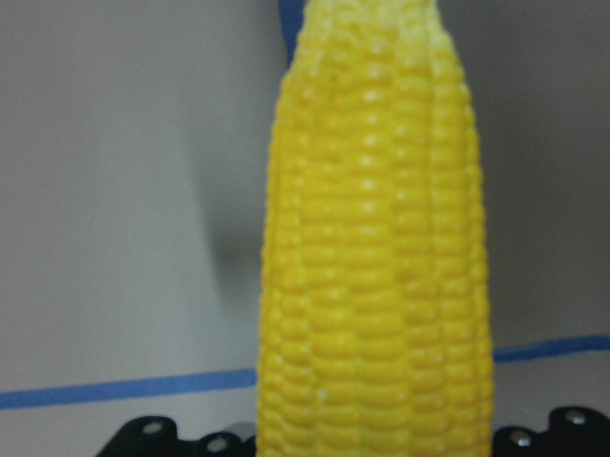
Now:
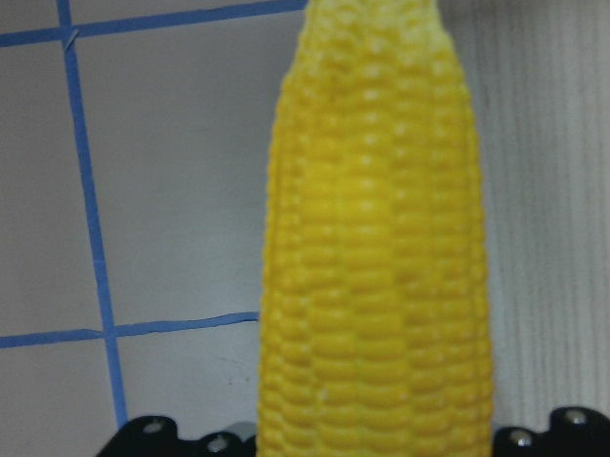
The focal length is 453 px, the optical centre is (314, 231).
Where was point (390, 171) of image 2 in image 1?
moved
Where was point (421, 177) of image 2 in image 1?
moved
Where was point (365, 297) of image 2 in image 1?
moved
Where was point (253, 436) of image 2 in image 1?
on the gripper
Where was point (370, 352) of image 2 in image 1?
moved
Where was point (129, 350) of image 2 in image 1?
hidden
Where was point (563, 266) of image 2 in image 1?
out of view
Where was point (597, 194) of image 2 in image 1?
out of view
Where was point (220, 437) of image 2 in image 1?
on the gripper
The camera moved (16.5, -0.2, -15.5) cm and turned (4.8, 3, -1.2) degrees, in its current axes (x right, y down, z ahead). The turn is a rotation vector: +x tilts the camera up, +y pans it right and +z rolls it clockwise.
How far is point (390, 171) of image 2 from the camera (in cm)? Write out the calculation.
Match in image 1: it moved, so can't triangulate
Depth ~ 9.8 cm
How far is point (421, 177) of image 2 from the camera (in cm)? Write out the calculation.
Match in image 1: it moved, so can't triangulate
Depth ~ 9.9 cm
